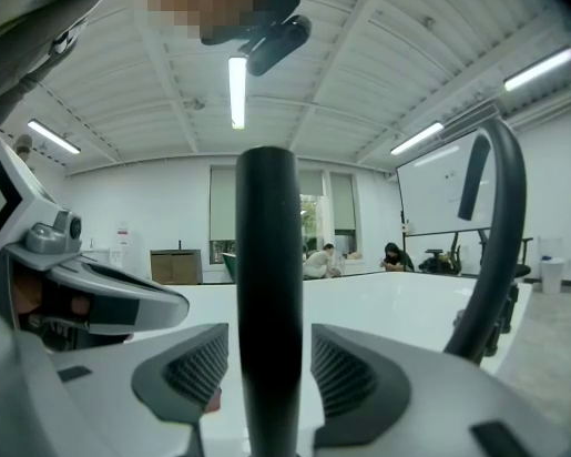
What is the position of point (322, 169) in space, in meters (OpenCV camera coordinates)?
(0.836, -1.343, 3.689)

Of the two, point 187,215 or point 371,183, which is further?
point 371,183

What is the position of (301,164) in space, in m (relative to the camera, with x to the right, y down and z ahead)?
(0.350, -1.395, 3.568)

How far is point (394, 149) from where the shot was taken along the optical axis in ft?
9.248

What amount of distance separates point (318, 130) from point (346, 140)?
68.2 centimetres

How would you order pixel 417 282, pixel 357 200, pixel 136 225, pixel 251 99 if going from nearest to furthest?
1. pixel 417 282
2. pixel 251 99
3. pixel 136 225
4. pixel 357 200

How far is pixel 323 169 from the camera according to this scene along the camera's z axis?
145.32 inches

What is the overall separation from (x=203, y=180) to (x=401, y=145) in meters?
3.807

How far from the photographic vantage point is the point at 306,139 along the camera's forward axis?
3061 millimetres

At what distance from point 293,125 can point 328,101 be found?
0.753m

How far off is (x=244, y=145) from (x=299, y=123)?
1.204 metres

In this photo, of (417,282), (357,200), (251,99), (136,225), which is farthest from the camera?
(357,200)

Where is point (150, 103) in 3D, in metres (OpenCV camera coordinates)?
(-1.823, -1.793, 1.608)

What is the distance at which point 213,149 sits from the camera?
2.885m

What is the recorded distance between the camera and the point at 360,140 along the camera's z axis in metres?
3.069

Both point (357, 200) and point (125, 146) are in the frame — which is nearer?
point (125, 146)

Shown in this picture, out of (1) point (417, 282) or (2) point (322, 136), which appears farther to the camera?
(2) point (322, 136)

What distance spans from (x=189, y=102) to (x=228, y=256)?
2.318 metres

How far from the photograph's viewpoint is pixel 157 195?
2693 millimetres

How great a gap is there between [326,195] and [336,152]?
3.311ft

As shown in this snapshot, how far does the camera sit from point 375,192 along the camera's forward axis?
154.35 inches

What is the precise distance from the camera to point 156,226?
8.634 ft

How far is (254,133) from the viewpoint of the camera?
2795 mm
